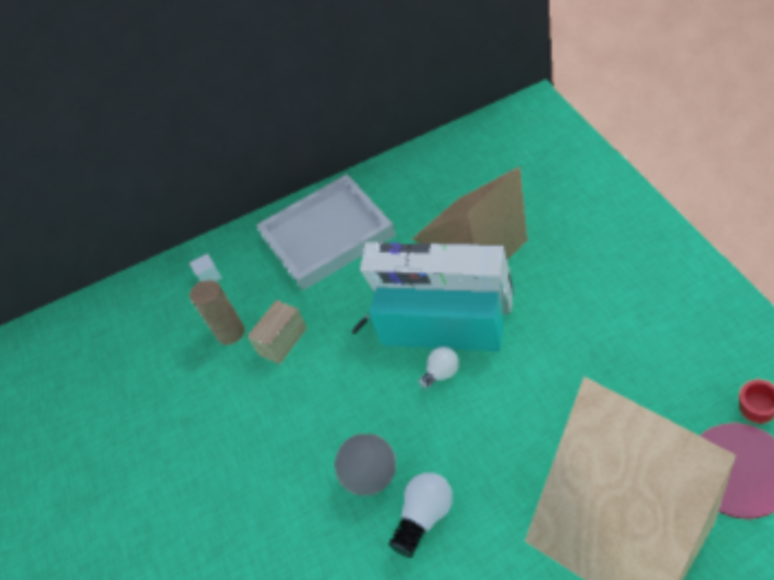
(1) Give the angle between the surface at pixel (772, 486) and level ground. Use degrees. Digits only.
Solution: 0
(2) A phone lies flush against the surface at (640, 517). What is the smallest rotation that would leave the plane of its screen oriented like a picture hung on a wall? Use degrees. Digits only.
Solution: 38
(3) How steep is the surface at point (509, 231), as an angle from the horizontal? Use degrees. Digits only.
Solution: 90
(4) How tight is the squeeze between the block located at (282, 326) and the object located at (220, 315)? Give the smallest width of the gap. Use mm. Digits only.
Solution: 33
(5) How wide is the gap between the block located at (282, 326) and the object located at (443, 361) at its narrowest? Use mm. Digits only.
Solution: 153
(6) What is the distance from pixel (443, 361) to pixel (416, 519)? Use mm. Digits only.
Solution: 165
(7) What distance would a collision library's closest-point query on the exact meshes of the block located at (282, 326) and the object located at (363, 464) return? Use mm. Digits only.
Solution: 147
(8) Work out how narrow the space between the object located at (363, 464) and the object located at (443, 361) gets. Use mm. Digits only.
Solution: 72
